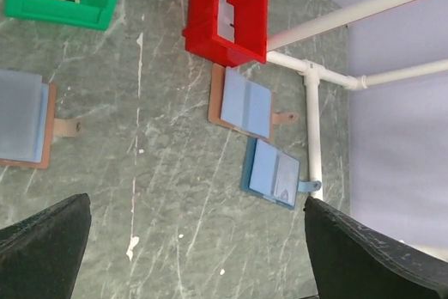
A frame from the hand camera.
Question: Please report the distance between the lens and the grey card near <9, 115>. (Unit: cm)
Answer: Around 41.5 cm.

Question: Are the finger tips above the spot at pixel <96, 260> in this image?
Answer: Yes.

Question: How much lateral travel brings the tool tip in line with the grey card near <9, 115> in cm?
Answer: 22.3 cm left.

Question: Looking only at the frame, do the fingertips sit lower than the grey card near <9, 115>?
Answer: Yes.

